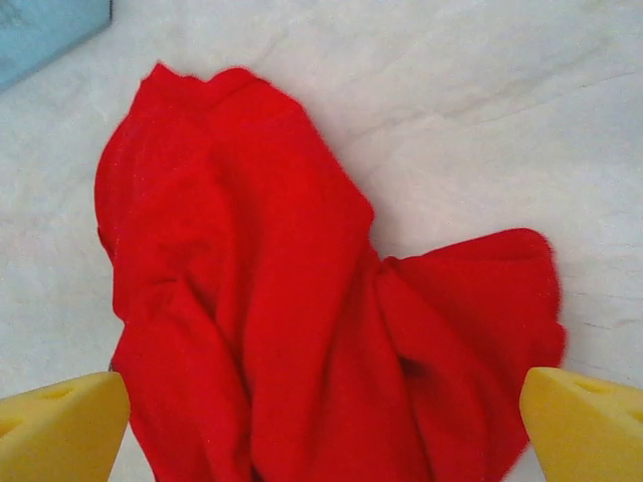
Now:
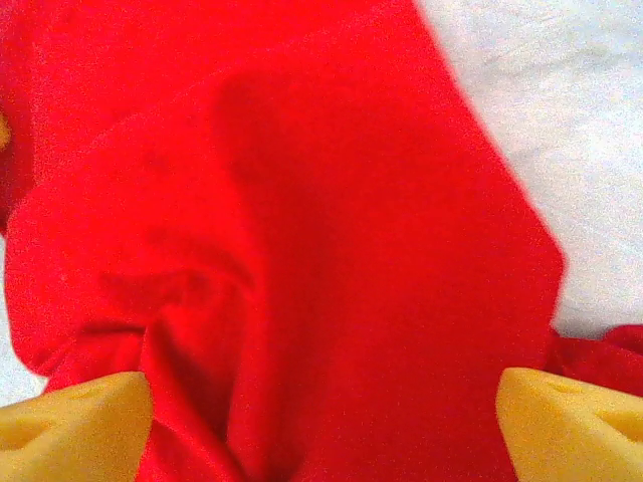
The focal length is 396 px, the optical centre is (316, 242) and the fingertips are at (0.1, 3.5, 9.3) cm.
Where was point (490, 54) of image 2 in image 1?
[347, 128]
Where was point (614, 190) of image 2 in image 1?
[412, 180]
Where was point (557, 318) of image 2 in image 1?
[395, 253]
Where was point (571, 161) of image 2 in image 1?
[390, 170]
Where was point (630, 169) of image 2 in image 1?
[417, 168]
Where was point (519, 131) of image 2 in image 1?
[365, 160]
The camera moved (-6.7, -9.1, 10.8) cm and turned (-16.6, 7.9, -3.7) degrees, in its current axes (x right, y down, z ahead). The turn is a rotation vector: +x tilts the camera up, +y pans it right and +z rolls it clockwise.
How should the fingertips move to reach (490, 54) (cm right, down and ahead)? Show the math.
Same point in image 1: (347, 128)
Lens distortion: small
Corrected for the turn = (347, 128) rotated by (16.6, -7.9, 3.7) degrees = (305, -10)
Parallax in x = 305 − 490 = -185 px
Pixels from centre = 305 − 316 = -11 px
Depth = (focal length × move right − pixels from centre × move ahead) ÷ parallax = (396 × (-6.7) − (-11) × 10.8) ÷ (-185) = (-2653.2 − (-118.8)) ÷ (-185) = -2534.4 ÷ (-185) = 13.7 cm
Right of the camera = (x − centre x) × depth ÷ focal length = (490 − 316) × 13.7 ÷ 396 = 6.0 cm
Down from the camera = (y − centre y) × depth ÷ focal length = (54 − 242) × 13.7 ÷ 396 = -6.5 cm
From the fingertips = (right, down, depth) − fingertips = (6.0, -6.5, 13.7) − (0.1, 3.5, 9.3) = (5.9, -10.0, 4.4) cm
Between the fingers? no
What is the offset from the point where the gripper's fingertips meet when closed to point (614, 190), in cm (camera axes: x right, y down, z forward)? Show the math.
Same point in image 1: (412, 180)
Lens distortion: small
Corrected for the turn = (412, 180) rotated by (16.6, -7.9, 3.7) degrees = (369, 62)
Parallax in x = 369 − 614 = -245 px
Pixels from centre = 369 − 316 = 53 px
Depth = (focal length × move right − pixels from centre × move ahead) ÷ parallax = (396 × (-6.7) − 53 × 10.8) ÷ (-245) = (-2653.2 − 572.4) ÷ (-245) = -3225.6 ÷ (-245) = 13.2 cm
Right of the camera = (x − centre x) × depth ÷ focal length = (614 − 316) × 13.2 ÷ 396 = 9.9 cm
Down from the camera = (y − centre y) × depth ÷ focal length = (190 − 242) × 13.2 ÷ 396 = -1.7 cm
From the fingertips = (right, down, depth) − fingertips = (9.9, -1.7, 13.2) − (0.1, 3.5, 9.3) = (9.8, -5.2, 3.9) cm
Between the fingers? no
